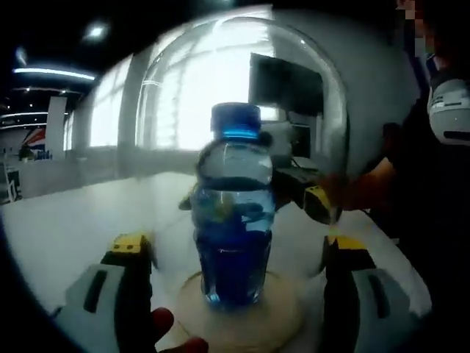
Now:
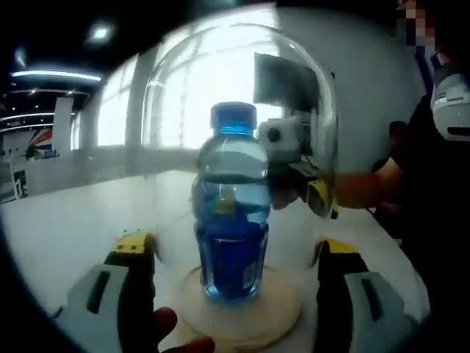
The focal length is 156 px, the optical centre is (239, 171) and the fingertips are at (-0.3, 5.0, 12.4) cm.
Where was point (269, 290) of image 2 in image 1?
[272, 297]
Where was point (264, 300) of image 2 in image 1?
[266, 307]
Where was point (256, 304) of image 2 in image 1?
[259, 312]
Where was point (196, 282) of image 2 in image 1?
[196, 288]
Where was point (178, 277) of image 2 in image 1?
[176, 283]
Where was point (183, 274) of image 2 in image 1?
[182, 280]
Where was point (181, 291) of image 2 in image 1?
[180, 297]
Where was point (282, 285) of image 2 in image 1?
[284, 292]
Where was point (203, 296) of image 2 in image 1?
[204, 303]
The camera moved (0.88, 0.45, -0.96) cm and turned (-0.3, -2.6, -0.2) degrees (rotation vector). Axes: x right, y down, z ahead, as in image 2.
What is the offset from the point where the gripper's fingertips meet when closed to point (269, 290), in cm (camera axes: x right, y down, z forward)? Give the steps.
Same point in image 1: (272, 297)
Lens distortion: too large to triangulate
Depth by eye ≈ 15.4 cm
Right of the camera ≈ 3.9 cm
Down from the camera ≈ 15.4 cm
Offset = (right, down, depth) - fingertips = (3.9, 15.4, 15.4) - (-0.3, 5.0, 12.4) = (4.2, 10.4, 3.0) cm
Between the fingers? no
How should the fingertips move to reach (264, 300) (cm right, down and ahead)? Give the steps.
Same point in image 1: (266, 307)
Lens distortion: too large to triangulate
Depth by eye ≈ 13.9 cm
Right of the camera ≈ 3.0 cm
Down from the camera ≈ 15.7 cm
Offset = (right, down, depth) - fingertips = (3.0, 15.7, 13.9) - (-0.3, 5.0, 12.4) = (3.3, 10.7, 1.5) cm
Between the fingers? no
